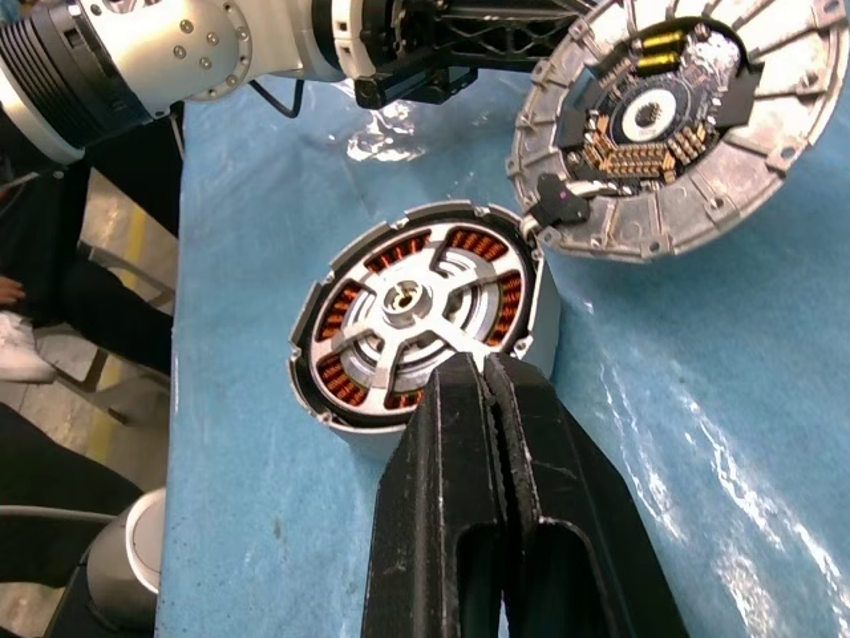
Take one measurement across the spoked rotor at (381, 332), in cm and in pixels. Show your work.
Actual span: about 8.9 cm
Edges: (294, 384), (530, 244)
Span in pixels = sqrt((530 - 294)^2 + (384 - 244)^2) = 274 px
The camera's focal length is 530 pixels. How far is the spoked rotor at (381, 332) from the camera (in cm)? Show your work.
Distance from the camera = focal length * actual span / span in pixels = 530 * 8.9 / 274 = 17.2 cm
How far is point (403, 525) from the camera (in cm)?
6.2
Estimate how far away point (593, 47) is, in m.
0.162
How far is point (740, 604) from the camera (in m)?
0.124
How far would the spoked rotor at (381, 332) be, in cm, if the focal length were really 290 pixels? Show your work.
Distance from the camera = focal length * actual span / span in pixels = 290 * 8.9 / 274 = 9.4 cm
